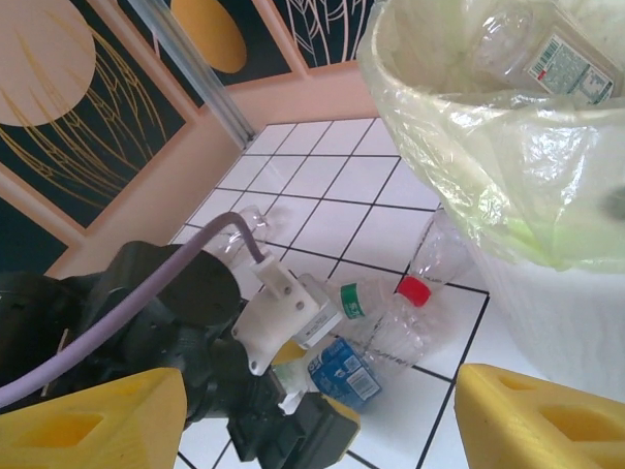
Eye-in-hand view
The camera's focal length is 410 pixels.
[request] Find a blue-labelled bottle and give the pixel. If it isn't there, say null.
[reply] [344, 372]
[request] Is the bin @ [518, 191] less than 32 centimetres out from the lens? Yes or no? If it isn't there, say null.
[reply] Yes
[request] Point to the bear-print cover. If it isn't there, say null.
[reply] null
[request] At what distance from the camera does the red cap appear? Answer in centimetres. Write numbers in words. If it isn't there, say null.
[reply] Forty-one centimetres
